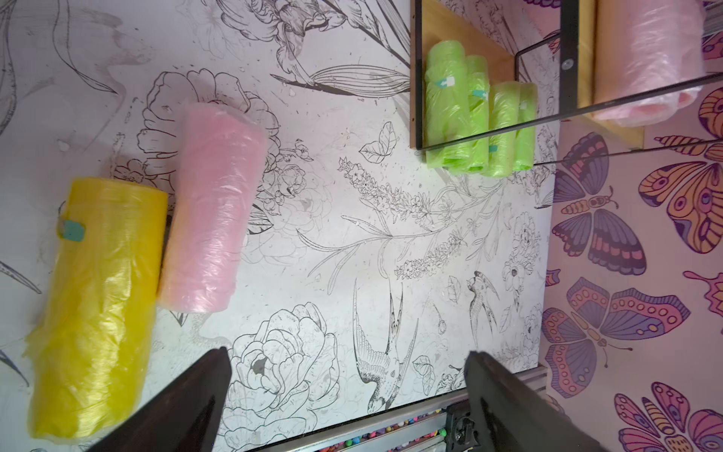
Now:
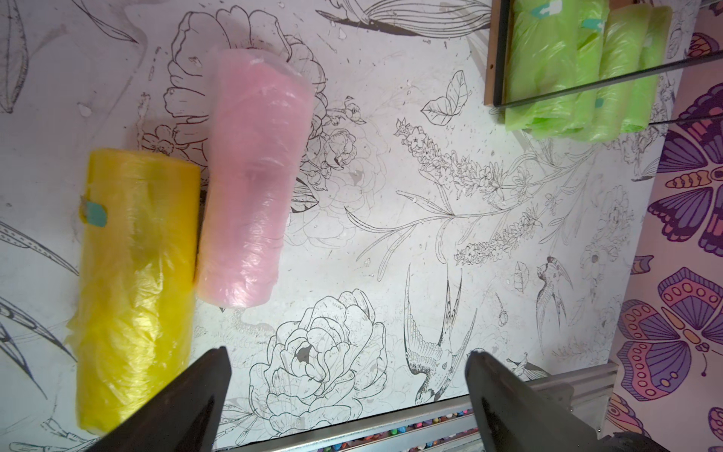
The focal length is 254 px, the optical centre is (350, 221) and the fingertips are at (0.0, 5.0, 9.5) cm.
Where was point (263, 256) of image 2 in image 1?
[223, 267]
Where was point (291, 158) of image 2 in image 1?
[248, 186]
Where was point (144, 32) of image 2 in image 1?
[123, 85]
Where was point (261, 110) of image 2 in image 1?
[223, 149]
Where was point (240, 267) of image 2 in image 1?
[201, 276]
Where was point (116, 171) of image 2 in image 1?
[95, 194]
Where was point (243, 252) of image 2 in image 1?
[204, 264]
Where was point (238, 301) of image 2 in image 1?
[199, 307]
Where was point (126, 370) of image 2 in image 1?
[89, 372]
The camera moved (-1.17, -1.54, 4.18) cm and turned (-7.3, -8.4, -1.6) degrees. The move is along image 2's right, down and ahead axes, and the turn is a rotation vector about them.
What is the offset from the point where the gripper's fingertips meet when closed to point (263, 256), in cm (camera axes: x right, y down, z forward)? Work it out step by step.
Match in image 1: (223, 267)
Lens distortion: small
Corrected for the turn = (223, 267) rotated by (7.3, 8.4, 1.6) degrees = (267, 230)
Disparity in y = 230 - 256 = -26 px
Pixels from centre = 230 - 221 = 9 px
Depth = (focal length * move down - pixels from centre * move ahead) / disparity = (254 * (-1.54) - 9 * 4.18) / (-26) = (-391.16 - 37.62) / (-26) = -428.78 / (-26) = 16.5 cm
Right of the camera: about -5.6 cm
Down from the camera: about 2.1 cm
From the fingertips = (right, down, depth) - fingertips = (-5.6, 2.1, 16.5) - (0.0, 5.0, 9.5) = (-5.6, -2.9, 7.0) cm
Would the fingertips close on that exact spot? no
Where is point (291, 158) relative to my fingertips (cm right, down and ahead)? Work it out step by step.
Match in image 1: (248, 186)
Lens distortion: small
Corrected for the turn = (248, 186) rotated by (7.3, 8.4, 1.6) degrees = (289, 152)
Disparity in y = 152 - 158 = -6 px, too small to triangulate
Depth: about 15.9 cm
Right of the camera: about -3.7 cm
Down from the camera: about -3.7 cm
From the fingertips = (right, down, depth) - fingertips = (-3.7, -3.7, 15.9) - (0.0, 5.0, 9.5) = (-3.7, -8.7, 6.4) cm
Would the fingertips close on that exact spot? no
